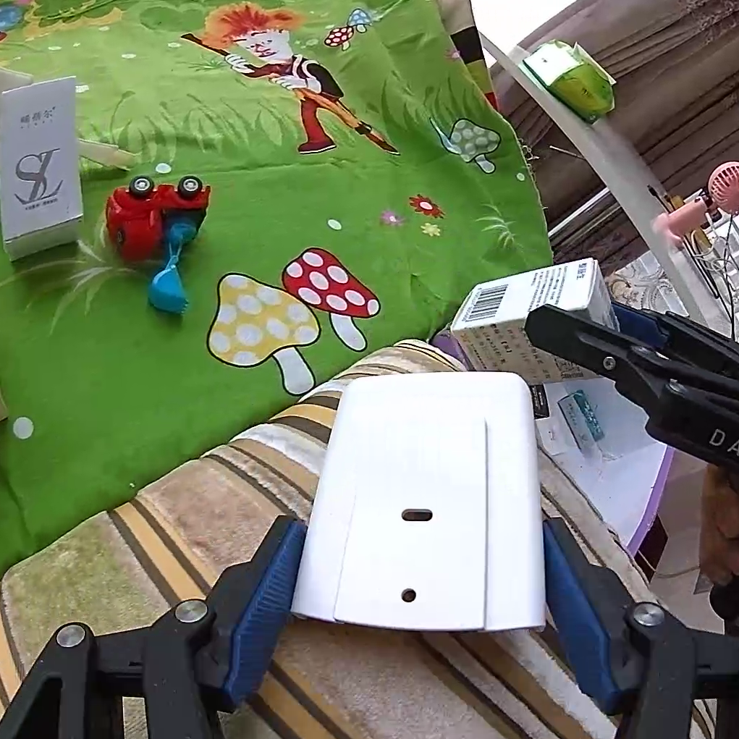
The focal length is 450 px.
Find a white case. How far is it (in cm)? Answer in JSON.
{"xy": [447, 446], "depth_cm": 12.1}
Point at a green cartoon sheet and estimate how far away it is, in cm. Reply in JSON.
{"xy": [258, 57], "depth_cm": 31.3}
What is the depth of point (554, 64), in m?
0.506
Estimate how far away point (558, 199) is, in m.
1.249
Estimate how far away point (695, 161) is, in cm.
108.2
